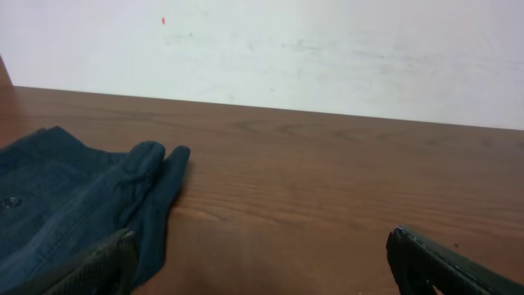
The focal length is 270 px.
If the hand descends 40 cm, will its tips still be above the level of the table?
No.
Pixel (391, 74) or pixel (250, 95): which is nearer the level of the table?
It's pixel (250, 95).
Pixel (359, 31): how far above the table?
It's 18.2 cm up.
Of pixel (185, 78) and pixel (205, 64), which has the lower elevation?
Pixel (185, 78) is lower.
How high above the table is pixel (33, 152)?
It's 3.1 cm up.
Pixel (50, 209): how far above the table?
It's 2.4 cm up.
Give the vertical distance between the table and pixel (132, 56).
Its height is 8.9 cm.
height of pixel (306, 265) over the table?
It's 0.0 cm up.
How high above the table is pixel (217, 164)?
Its height is 0.0 cm.
